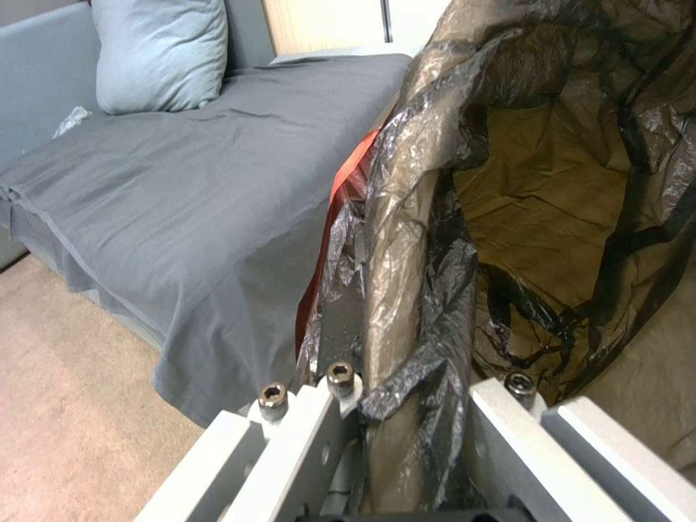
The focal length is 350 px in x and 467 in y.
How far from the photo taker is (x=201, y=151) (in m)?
0.679

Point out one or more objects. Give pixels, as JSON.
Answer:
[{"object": "red strip", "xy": [349, 180]}]

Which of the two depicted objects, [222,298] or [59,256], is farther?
[59,256]

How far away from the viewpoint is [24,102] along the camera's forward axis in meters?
1.121

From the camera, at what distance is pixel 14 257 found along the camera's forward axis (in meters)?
1.252

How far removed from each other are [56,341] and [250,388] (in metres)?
0.699

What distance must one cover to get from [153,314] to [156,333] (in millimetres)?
29

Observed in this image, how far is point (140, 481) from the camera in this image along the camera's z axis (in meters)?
0.556

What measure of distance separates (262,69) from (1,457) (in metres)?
0.874

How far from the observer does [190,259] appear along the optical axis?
44.3 cm

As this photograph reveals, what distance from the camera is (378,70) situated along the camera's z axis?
0.768 m

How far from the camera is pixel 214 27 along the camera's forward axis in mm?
940

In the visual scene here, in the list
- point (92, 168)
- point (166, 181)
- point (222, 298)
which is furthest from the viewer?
point (92, 168)

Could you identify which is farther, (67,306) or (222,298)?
(67,306)

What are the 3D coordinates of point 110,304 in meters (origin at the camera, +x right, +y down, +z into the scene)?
(-0.375, 0.045, 0.548)

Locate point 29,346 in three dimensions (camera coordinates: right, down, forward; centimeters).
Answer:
(-80.7, 15.1, 87.8)

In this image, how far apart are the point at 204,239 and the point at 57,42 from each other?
1.201 meters

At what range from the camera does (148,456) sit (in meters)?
0.583
